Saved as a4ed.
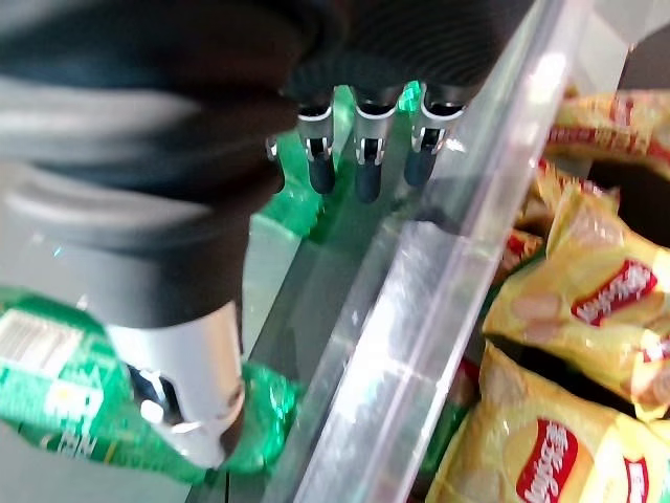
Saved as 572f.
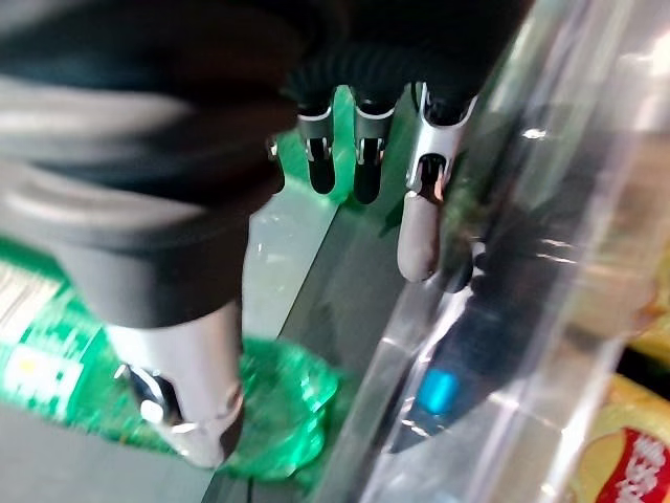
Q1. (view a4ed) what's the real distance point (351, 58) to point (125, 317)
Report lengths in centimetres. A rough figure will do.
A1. 6 centimetres

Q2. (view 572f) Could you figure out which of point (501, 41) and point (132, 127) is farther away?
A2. Farther: point (501, 41)

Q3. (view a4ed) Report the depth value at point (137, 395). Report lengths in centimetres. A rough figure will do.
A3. It's about 7 centimetres away.

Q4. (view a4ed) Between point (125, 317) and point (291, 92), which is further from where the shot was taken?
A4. It's point (291, 92).

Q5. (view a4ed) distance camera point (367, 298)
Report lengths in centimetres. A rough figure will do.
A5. Somewhere near 16 centimetres.

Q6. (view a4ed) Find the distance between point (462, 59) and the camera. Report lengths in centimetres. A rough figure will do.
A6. Estimated at 7 centimetres.

